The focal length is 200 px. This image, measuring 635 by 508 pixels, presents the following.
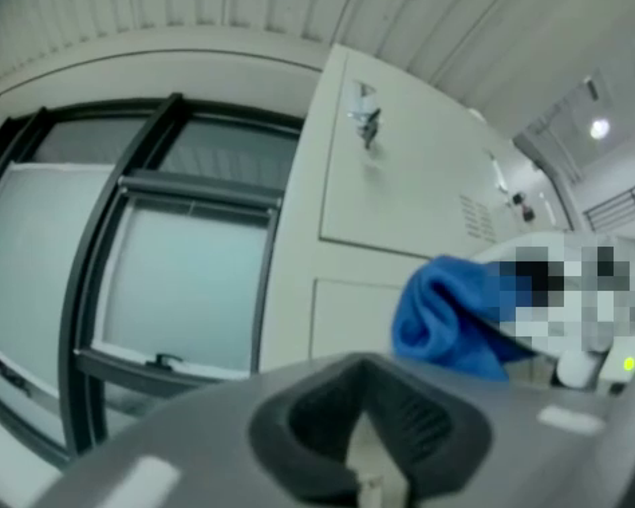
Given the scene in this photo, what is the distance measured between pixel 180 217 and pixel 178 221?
22 millimetres

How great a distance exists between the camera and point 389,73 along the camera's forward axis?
1.017 ft

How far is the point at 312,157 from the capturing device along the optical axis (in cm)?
18.2

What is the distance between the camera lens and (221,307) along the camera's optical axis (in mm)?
824

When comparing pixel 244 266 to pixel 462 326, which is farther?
pixel 244 266

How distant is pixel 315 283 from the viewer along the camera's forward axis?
14.5 cm

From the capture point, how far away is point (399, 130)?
9.17 inches

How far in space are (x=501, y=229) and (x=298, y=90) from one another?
1373 mm

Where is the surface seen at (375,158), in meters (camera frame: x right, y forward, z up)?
(0.060, 0.200, 0.104)

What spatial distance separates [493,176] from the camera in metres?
0.273

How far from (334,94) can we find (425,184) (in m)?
0.171

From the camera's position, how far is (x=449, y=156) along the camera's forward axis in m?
0.245

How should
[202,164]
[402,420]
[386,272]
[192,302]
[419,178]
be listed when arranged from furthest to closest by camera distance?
1. [202,164]
2. [192,302]
3. [419,178]
4. [386,272]
5. [402,420]

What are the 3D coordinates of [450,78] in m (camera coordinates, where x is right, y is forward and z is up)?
(0.920, 1.003, 1.340)

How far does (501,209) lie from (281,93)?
1.387 meters

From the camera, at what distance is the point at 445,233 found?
0.188 metres

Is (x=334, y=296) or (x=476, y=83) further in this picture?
(x=476, y=83)

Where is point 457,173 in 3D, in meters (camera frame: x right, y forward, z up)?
(0.197, 0.235, 0.119)

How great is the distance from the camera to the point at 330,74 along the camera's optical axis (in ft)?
0.815

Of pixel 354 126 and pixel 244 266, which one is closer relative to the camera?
pixel 354 126

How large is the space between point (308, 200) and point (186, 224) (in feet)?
3.153

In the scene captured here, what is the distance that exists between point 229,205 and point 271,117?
2.462ft

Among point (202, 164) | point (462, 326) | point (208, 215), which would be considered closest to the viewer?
point (462, 326)
